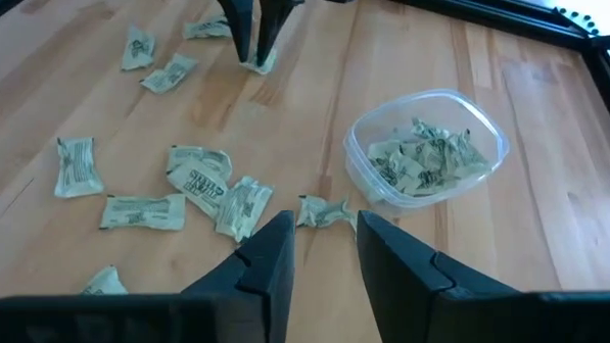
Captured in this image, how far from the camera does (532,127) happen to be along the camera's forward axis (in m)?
0.389

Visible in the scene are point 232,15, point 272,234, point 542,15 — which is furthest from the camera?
point 542,15

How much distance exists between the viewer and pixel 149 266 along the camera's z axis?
233mm

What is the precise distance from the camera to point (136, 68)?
33.9 centimetres

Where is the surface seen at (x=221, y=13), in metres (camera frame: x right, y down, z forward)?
(-0.105, -0.198, 0.416)

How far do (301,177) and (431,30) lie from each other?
13.03 inches

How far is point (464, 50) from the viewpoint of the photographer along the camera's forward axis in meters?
0.459

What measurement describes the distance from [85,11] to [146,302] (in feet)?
1.514

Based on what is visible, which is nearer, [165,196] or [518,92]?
[165,196]

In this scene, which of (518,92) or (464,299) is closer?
(464,299)

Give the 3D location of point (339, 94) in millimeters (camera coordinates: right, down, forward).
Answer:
(38, -85, 367)

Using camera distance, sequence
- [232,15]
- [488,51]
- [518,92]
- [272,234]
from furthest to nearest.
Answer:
[488,51]
[518,92]
[232,15]
[272,234]

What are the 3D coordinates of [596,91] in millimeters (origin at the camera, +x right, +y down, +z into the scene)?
(397, -109, 454)

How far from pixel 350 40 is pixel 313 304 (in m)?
0.332

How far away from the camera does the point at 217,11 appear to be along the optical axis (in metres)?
0.418

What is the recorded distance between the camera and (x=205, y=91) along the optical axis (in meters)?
0.337

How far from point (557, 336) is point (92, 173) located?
0.980ft

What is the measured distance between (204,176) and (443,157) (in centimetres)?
20.5

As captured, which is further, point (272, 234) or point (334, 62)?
point (334, 62)

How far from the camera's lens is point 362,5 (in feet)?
1.588

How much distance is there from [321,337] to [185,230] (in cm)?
12.6

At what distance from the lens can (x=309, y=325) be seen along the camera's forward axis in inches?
9.03

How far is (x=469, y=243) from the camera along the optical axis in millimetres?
287
